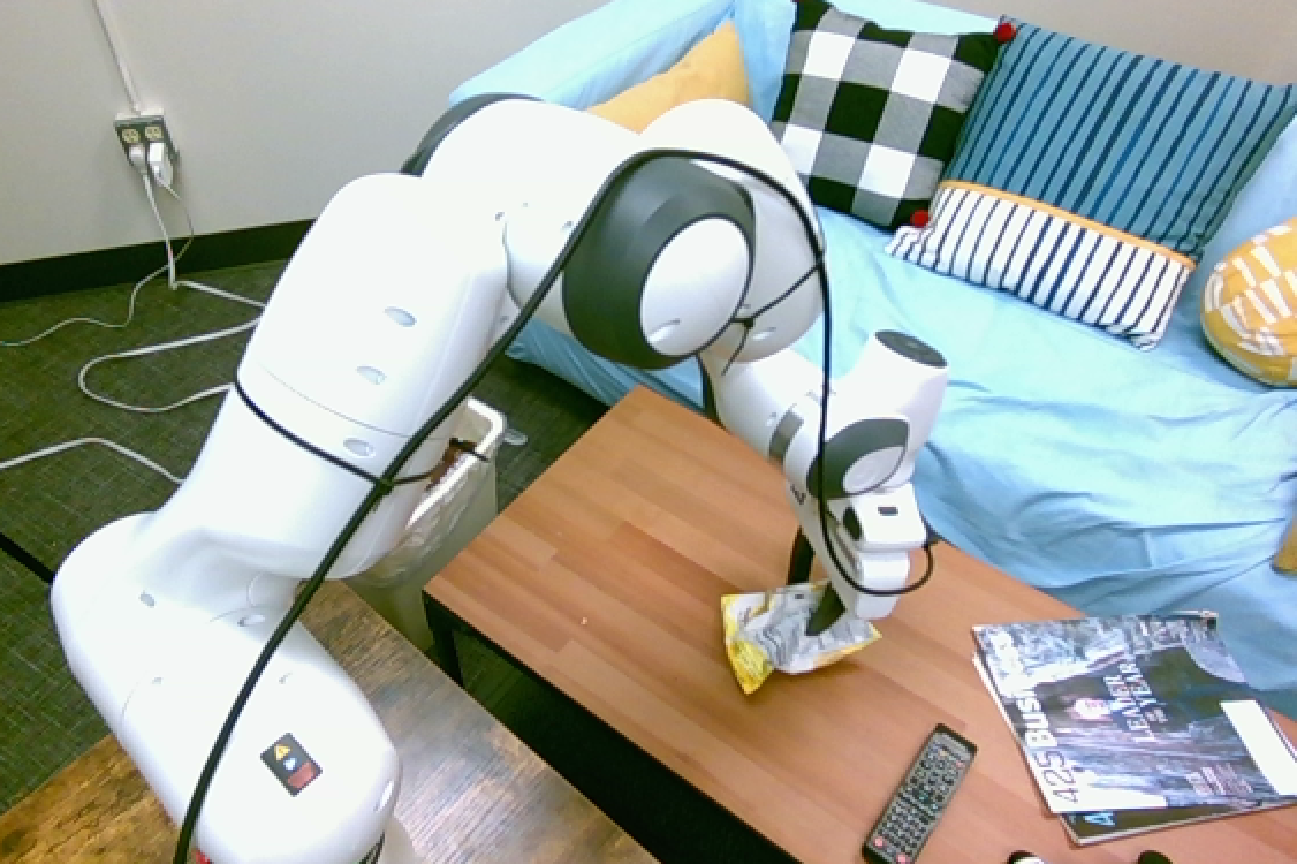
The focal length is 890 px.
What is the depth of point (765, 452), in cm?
78.9
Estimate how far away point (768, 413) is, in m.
0.777
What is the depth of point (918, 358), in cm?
76.5
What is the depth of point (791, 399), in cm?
76.7
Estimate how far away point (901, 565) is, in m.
0.825
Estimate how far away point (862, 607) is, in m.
0.837
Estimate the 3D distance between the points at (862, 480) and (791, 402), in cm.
8.9
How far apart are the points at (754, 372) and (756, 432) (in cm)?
5.4
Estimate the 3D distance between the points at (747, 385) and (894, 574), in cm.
22.6
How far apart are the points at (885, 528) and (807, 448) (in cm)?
13.6
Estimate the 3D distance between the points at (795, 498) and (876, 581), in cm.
17.2
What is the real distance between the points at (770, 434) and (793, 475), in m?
0.041
